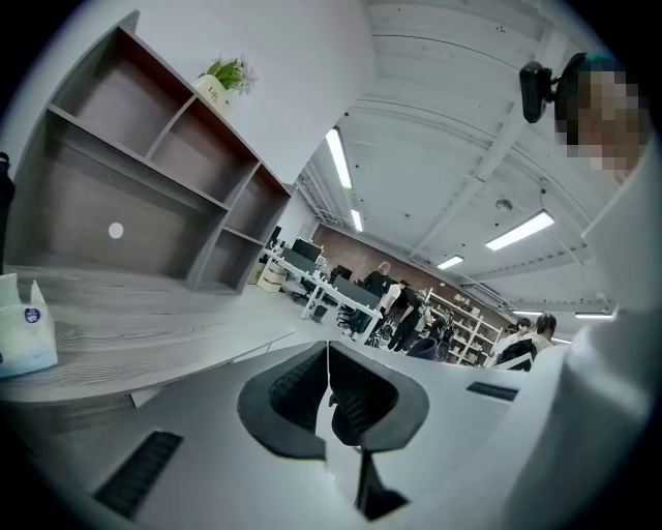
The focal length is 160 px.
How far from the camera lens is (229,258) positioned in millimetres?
702

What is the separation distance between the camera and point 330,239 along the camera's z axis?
5153 millimetres

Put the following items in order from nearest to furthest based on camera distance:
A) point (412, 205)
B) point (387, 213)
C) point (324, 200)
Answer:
point (412, 205), point (387, 213), point (324, 200)

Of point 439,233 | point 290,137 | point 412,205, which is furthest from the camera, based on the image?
point 439,233

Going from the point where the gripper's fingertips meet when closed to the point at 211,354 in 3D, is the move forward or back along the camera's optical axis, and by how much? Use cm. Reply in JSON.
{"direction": "forward", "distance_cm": 18.8}

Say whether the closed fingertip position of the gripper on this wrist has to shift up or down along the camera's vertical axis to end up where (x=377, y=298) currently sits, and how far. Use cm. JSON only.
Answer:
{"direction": "down", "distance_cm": 48.8}

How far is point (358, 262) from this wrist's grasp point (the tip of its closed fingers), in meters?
4.815

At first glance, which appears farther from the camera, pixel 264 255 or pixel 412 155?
pixel 264 255

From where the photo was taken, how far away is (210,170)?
0.435m

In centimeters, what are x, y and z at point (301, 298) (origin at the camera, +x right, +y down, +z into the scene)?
(-63.4, 83.0, 373.0)

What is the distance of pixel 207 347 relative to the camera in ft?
1.018

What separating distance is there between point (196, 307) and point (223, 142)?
1.925 feet

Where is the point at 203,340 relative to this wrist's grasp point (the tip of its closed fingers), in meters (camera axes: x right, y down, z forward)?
(-0.334, 0.145, 0.212)

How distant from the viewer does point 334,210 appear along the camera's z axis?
4.522 m

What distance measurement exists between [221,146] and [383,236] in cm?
480.6

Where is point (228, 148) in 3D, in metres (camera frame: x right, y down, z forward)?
(-0.371, -0.436, 0.444)

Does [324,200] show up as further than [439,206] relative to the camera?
Yes

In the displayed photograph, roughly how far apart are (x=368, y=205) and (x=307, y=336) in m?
3.096

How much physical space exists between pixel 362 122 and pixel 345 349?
2.398 meters

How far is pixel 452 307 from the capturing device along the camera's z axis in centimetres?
383.8

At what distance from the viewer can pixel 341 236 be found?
16.768ft

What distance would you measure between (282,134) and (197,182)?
0.453 metres

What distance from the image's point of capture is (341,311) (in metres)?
4.649

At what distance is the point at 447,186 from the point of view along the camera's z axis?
5.938 feet

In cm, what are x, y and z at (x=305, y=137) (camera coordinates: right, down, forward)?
(-12.1, -71.2, 72.3)

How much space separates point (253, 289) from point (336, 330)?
74.97 inches
